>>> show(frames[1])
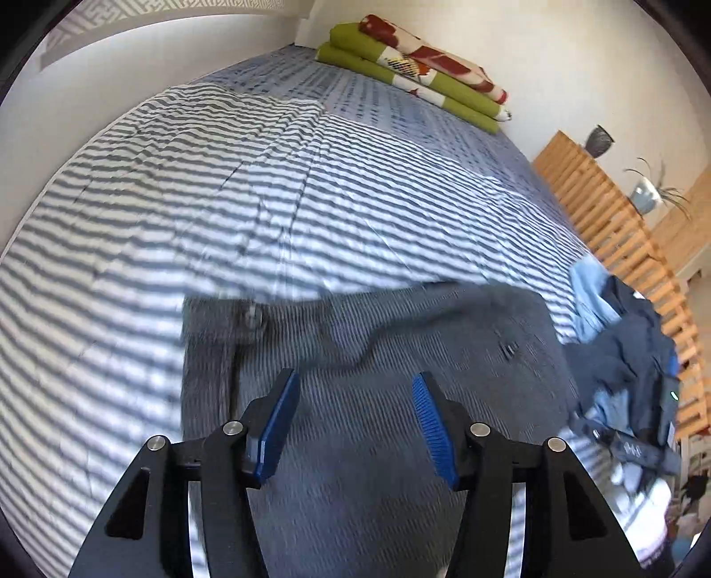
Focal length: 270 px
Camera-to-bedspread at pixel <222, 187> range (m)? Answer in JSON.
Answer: {"estimate_m": 0.319}
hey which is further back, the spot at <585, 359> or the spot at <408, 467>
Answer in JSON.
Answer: {"estimate": "spot at <585, 359>"}
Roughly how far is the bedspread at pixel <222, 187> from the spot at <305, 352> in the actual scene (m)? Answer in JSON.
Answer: {"estimate_m": 0.267}
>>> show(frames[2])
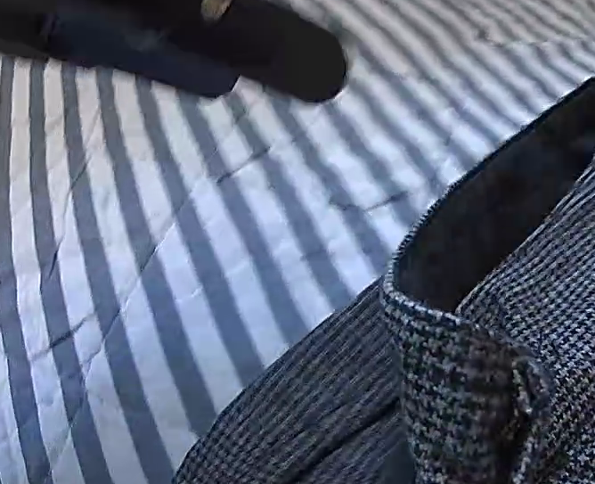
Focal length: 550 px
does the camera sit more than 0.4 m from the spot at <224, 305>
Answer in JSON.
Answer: {"estimate": false}
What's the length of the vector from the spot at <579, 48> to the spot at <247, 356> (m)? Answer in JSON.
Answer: {"estimate_m": 0.319}
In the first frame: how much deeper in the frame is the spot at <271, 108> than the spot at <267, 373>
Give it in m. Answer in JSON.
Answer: {"estimate_m": 0.272}
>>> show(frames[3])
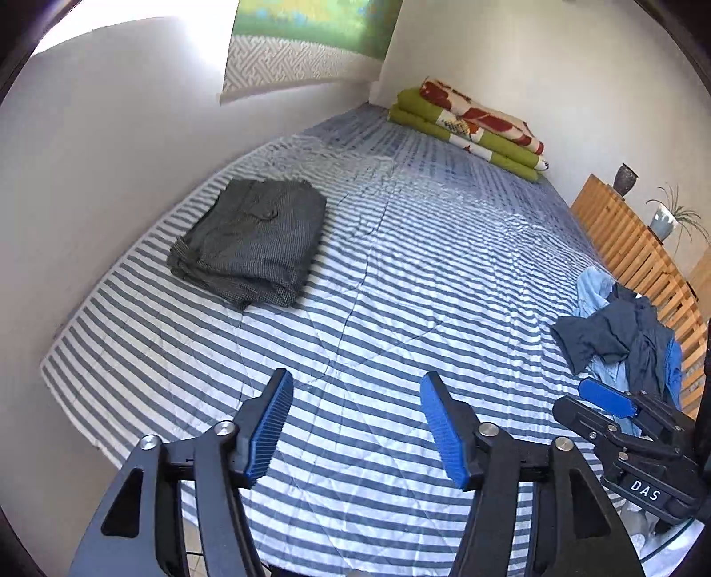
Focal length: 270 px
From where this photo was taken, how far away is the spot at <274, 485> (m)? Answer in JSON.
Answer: {"estimate_m": 0.255}
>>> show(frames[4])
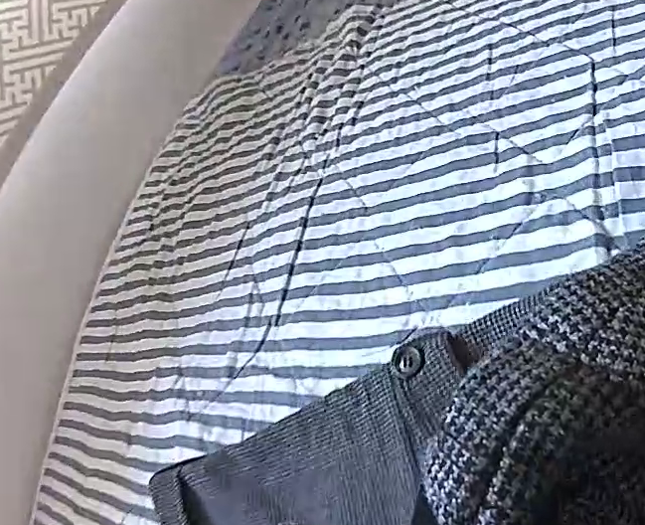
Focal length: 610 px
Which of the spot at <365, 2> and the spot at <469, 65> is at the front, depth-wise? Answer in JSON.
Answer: {"estimate": "spot at <469, 65>"}
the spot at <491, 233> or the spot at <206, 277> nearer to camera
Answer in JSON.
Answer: {"estimate": "spot at <491, 233>"}
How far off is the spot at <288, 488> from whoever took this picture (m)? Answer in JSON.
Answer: {"estimate_m": 0.344}
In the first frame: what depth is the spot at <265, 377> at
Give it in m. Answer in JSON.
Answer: {"estimate_m": 0.195}
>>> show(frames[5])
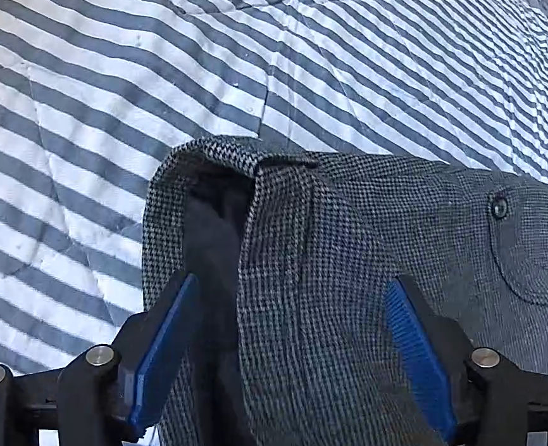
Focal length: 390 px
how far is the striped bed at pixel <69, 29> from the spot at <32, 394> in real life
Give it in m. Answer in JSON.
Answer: {"estimate_m": 0.264}
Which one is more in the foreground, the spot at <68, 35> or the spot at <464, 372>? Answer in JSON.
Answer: {"estimate": "spot at <464, 372>"}
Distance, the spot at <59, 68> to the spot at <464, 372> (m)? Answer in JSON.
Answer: {"estimate_m": 0.286}
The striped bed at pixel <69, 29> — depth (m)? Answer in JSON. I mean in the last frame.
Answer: {"estimate_m": 0.235}
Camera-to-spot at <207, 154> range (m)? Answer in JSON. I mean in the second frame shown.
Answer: {"estimate_m": 0.276}
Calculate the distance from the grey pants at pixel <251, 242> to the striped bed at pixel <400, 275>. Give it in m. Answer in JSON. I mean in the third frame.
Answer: {"estimate_m": 0.278}
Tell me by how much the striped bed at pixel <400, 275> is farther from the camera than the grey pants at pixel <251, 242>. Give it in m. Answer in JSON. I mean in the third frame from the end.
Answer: {"estimate_m": 0.099}
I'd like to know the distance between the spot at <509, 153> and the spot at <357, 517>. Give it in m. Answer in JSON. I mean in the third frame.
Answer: {"estimate_m": 1.700}
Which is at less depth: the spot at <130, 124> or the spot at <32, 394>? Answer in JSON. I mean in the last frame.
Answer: {"estimate": "spot at <32, 394>"}
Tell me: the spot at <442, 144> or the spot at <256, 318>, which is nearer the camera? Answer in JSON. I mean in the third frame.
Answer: {"estimate": "spot at <256, 318>"}
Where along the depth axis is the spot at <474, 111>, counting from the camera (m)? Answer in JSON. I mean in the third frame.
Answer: {"estimate_m": 1.170}
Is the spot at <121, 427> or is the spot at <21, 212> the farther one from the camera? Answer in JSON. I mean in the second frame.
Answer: {"estimate": "spot at <21, 212>"}
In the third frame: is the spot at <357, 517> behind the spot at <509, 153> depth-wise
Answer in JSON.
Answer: {"estimate": false}
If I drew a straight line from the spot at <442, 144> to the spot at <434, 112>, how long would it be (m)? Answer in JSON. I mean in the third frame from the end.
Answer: {"estimate_m": 0.203}
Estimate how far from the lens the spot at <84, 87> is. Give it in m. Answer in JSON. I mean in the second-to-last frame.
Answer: {"estimate_m": 0.831}
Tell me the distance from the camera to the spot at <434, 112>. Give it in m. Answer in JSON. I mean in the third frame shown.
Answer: {"estimate_m": 1.211}
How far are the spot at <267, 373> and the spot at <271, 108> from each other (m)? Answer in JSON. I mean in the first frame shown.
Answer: {"estimate_m": 0.563}
